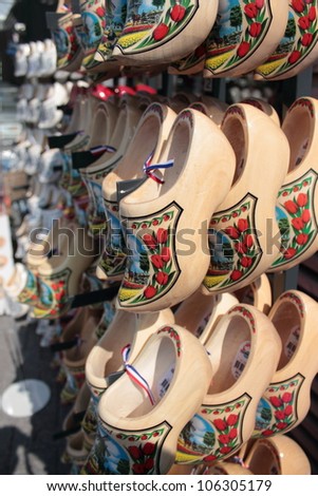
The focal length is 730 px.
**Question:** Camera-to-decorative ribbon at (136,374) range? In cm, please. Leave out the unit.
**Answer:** 86.0

